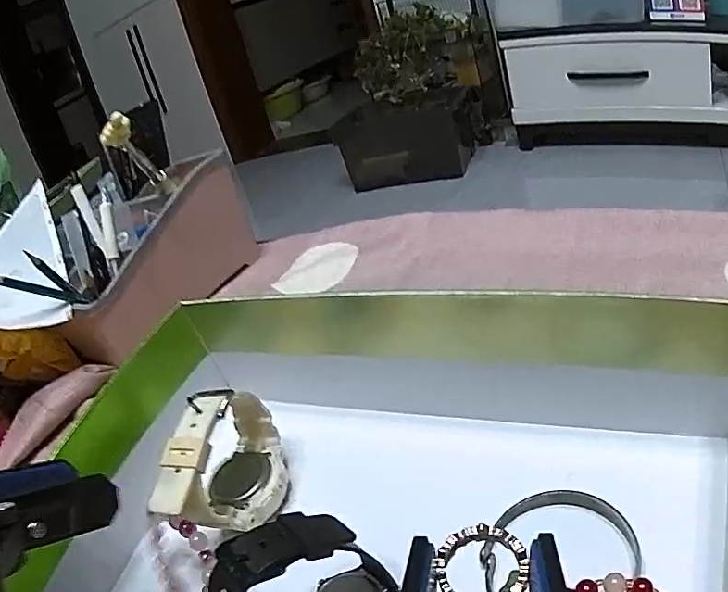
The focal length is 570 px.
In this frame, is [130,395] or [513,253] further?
[513,253]

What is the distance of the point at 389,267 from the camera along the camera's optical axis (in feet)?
1.323

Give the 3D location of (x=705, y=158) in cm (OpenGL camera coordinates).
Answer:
(93.8, 43.8, -139.6)

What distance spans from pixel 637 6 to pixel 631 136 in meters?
0.414

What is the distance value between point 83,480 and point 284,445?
0.414 ft

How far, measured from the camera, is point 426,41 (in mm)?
1730

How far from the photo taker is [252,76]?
270.0cm

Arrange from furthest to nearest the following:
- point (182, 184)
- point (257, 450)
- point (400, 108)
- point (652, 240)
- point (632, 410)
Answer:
point (400, 108) > point (182, 184) > point (652, 240) > point (257, 450) > point (632, 410)

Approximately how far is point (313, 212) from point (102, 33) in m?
1.837

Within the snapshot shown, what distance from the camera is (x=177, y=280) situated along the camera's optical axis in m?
0.443

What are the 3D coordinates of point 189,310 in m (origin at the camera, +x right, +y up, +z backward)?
(-0.095, -0.005, -0.302)

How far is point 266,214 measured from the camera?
1.925m

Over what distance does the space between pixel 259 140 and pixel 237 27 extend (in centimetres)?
60.3

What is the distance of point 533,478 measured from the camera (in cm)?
21.9

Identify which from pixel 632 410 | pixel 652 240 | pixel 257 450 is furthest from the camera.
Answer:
pixel 652 240

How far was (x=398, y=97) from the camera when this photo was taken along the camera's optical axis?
182.7 cm

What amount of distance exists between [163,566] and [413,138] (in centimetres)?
154.9

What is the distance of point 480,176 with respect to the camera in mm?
1655

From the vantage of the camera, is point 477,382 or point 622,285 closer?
point 477,382

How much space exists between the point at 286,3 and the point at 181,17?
3.121 ft

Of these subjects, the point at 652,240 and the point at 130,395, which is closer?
the point at 130,395

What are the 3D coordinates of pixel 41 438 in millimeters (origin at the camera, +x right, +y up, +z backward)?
(-250, -91, -375)

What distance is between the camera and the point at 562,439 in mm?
230
